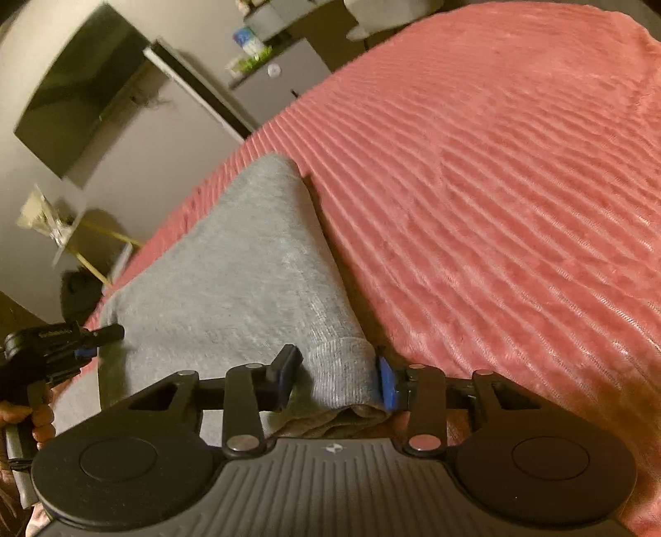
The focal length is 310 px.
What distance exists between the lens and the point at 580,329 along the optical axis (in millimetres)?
115

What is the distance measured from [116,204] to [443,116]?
2236 mm

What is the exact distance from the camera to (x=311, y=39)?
1.19 meters

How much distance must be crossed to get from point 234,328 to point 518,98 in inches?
12.05

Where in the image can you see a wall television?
(83, 91)

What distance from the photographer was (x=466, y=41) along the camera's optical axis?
0.31m

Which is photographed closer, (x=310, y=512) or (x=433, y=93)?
(x=310, y=512)

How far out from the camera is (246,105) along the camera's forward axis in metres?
1.30

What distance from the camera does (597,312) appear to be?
0.11 m

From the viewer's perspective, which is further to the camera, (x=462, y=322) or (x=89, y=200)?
(x=89, y=200)

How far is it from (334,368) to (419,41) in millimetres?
533

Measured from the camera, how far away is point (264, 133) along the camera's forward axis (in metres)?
0.49

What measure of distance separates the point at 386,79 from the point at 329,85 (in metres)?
0.14

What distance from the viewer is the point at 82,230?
1.60m

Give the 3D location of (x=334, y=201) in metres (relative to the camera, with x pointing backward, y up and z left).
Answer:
(-0.271, 0.071, 0.004)

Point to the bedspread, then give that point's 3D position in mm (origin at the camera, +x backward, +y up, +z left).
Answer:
(496, 186), at (-188, 66, -111)

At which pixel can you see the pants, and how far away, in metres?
[231,281], 0.195 metres

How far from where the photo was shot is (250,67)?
124.6 cm

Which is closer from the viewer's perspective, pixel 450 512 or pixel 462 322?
pixel 450 512

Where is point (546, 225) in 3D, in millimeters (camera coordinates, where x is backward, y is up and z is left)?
(-153, 33, -126)
